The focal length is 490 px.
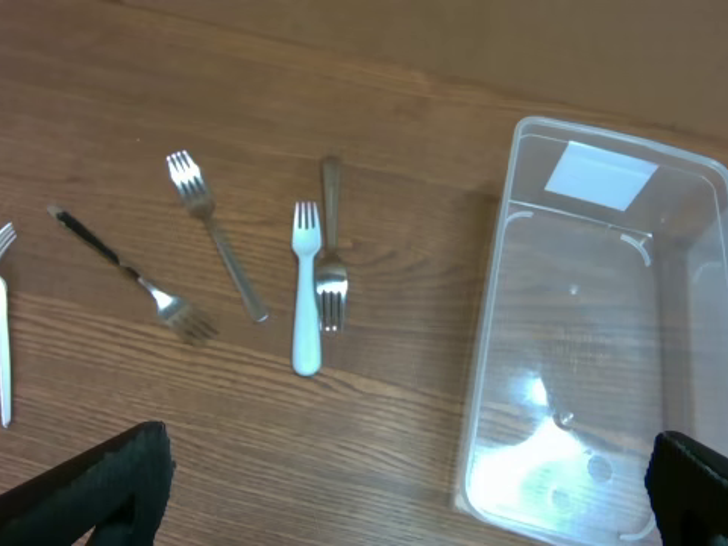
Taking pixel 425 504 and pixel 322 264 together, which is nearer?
pixel 425 504

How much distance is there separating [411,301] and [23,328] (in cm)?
30.4

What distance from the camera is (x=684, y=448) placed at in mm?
79

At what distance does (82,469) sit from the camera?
3.01 inches

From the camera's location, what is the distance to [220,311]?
1.359 feet

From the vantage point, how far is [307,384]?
385mm

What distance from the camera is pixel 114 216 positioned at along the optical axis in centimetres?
45.9

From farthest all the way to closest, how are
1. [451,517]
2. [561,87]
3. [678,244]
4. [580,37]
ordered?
[561,87] > [580,37] > [678,244] > [451,517]

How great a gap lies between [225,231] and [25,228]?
166mm

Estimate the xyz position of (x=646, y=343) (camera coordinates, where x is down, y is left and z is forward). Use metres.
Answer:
(0.062, -0.248, 0.408)

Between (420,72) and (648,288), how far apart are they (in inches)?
13.68

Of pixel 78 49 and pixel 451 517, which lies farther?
pixel 78 49

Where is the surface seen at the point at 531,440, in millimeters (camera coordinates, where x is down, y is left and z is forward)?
(129, -129, 366)

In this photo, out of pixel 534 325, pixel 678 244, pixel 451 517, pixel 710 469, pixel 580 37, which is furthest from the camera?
pixel 580 37

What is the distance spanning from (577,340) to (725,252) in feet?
0.438

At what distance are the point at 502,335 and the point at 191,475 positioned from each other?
0.258 m

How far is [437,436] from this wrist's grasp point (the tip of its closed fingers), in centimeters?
29.1

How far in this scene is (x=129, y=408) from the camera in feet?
1.230

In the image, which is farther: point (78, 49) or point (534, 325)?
point (78, 49)

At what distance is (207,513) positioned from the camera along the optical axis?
0.341 m

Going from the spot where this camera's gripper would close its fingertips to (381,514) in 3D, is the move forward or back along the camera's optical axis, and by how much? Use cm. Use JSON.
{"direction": "forward", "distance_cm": 24.5}

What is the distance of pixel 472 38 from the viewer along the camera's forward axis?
52.3cm

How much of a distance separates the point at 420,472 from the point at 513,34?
44.0cm

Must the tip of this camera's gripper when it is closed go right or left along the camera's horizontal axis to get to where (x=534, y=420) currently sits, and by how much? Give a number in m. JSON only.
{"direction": "right", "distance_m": 0.125}

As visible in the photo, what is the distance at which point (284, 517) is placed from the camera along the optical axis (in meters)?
0.339

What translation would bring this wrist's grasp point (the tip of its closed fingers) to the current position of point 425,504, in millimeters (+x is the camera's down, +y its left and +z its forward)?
(129, -35, 249)

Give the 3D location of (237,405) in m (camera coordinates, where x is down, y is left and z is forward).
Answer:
(0.099, 0.093, 0.377)
